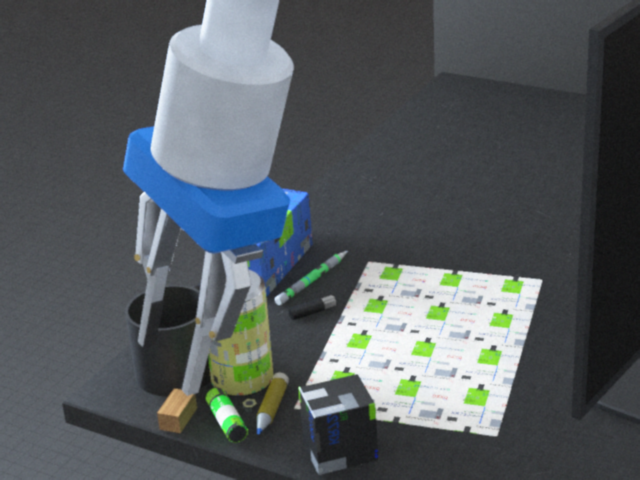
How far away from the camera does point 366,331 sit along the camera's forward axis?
58.24 inches

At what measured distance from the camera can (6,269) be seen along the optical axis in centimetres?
320.1

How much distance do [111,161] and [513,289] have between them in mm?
2306

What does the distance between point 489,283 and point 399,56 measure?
2.74 m

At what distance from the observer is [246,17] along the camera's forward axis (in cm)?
73.4

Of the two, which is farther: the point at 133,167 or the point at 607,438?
the point at 607,438

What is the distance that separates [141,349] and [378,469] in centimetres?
28.3

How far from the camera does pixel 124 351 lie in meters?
1.47

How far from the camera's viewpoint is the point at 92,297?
10.063 feet

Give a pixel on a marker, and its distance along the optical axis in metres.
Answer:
(271, 401), 1.351 metres

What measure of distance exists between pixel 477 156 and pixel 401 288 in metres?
0.35

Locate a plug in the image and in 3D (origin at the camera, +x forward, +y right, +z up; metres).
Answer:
(311, 307), at (1.509, -0.010, -0.077)

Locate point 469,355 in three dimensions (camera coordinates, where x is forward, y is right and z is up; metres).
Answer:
(1.428, 0.161, -0.124)

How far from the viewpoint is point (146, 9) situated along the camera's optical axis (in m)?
4.73

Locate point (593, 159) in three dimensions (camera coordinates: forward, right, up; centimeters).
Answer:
(99.6, 20.5, 6.0)

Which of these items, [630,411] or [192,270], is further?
[192,270]

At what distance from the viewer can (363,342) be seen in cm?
146.1

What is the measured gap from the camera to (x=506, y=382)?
1.38m

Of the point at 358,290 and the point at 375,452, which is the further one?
the point at 358,290
